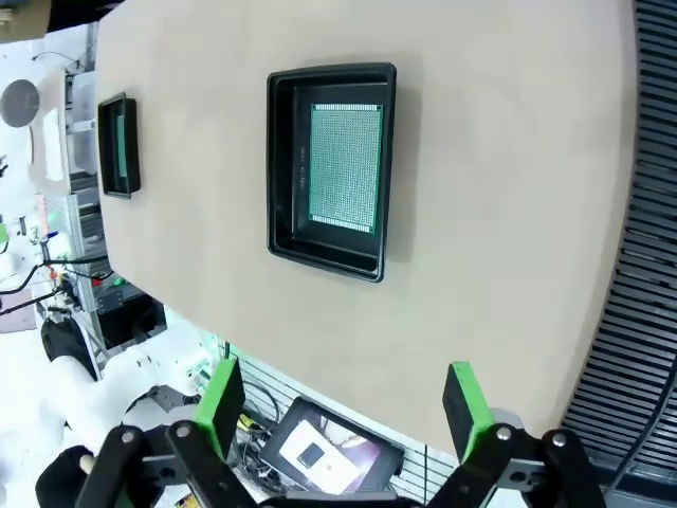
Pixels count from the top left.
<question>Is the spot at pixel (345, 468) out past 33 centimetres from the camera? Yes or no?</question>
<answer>yes</answer>
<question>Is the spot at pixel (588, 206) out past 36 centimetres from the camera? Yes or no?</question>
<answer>no</answer>
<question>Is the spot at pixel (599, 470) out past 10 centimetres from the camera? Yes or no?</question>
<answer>yes</answer>
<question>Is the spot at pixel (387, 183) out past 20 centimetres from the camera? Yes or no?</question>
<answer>yes</answer>
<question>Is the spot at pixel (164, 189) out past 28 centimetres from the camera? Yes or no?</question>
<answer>yes</answer>
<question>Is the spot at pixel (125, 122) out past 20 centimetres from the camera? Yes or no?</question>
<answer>yes</answer>
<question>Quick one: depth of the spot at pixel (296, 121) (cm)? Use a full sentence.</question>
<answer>The spot at pixel (296, 121) has a depth from the camera of 37.0 centimetres.</answer>
